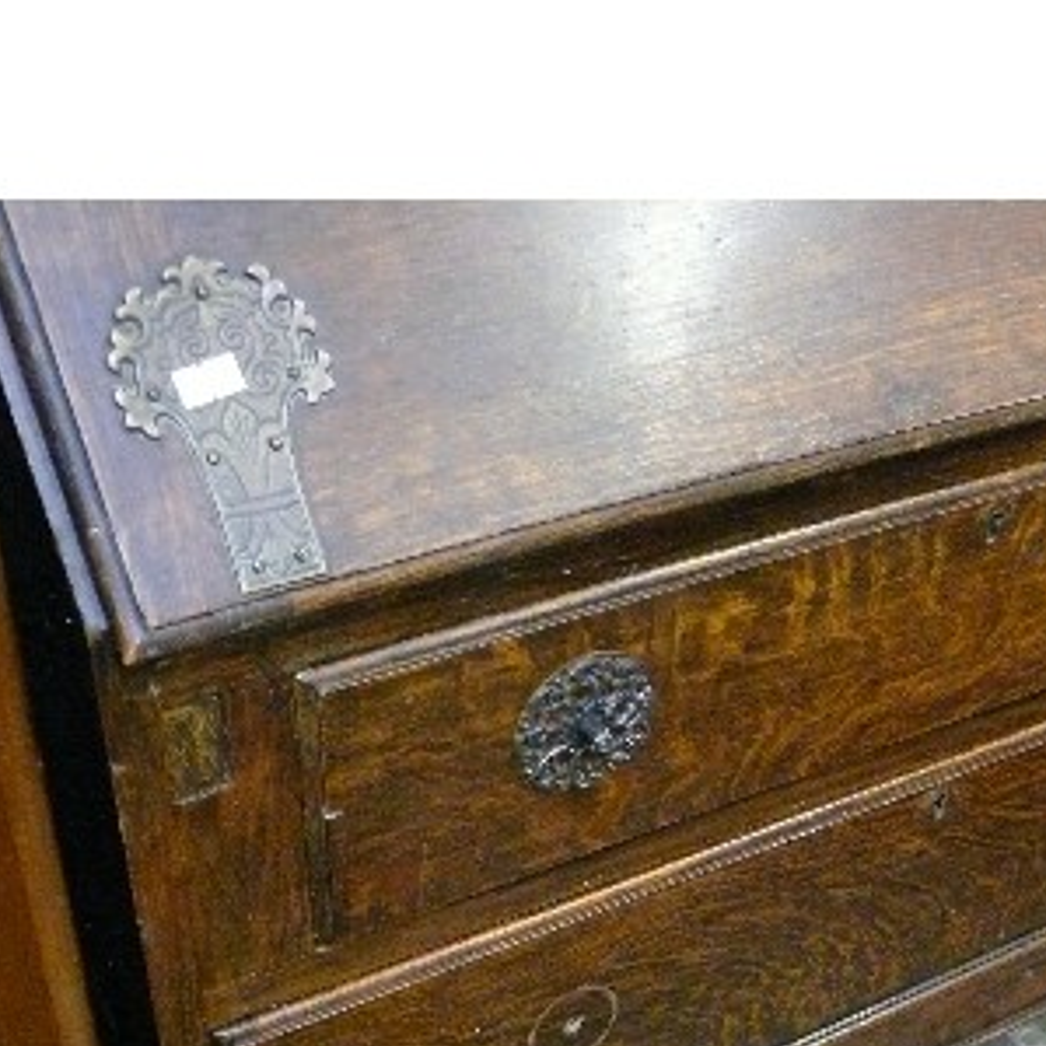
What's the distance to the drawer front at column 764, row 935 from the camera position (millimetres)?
Its depth is about 1522 millimetres.
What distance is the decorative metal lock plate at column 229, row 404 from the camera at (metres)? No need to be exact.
Estimated at 1.19 metres.
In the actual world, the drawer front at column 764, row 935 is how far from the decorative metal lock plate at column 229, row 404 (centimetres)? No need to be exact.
Estimated: 47 centimetres.
